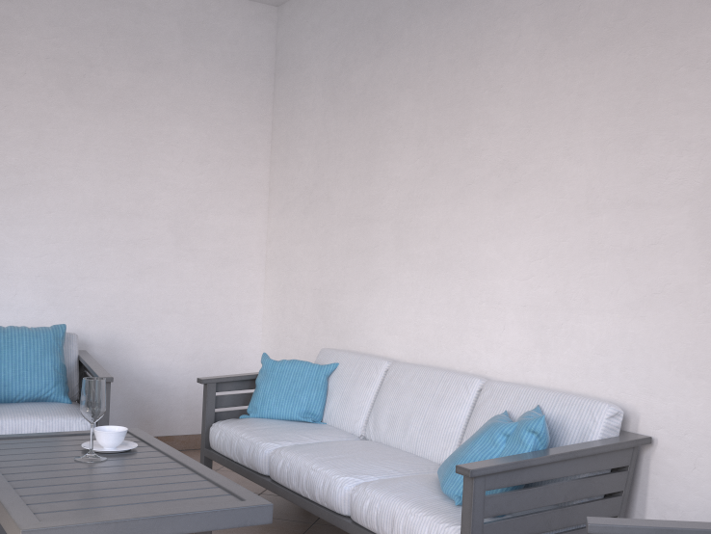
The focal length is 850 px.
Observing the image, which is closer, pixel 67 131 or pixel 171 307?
pixel 67 131

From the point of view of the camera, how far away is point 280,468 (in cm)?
359

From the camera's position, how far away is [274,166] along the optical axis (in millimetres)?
5604

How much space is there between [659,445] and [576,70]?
57.7 inches

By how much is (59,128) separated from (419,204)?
2203 millimetres

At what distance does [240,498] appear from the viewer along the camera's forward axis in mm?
2534

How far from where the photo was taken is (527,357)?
355 cm

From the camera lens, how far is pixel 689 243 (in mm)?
2926

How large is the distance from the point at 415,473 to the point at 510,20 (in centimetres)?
196

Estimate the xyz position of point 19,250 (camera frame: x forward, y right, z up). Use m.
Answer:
(4.82, -1.91, 0.10)

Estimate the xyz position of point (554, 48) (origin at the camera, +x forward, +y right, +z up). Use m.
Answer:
(3.51, 0.80, 0.88)

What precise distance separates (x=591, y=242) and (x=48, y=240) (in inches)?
123

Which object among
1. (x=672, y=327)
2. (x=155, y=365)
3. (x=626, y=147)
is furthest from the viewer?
(x=155, y=365)

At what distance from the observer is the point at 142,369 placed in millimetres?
5206

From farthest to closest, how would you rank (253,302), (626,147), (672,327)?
(253,302) → (626,147) → (672,327)

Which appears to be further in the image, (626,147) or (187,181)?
(187,181)

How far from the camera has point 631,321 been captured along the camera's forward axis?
3.11 m

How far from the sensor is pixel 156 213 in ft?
17.2

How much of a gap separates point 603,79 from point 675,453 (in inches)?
55.1

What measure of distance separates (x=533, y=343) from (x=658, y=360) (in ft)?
2.01

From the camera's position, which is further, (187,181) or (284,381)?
(187,181)

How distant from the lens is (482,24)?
12.8 feet

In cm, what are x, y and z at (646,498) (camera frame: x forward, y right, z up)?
(301, 102, -82)
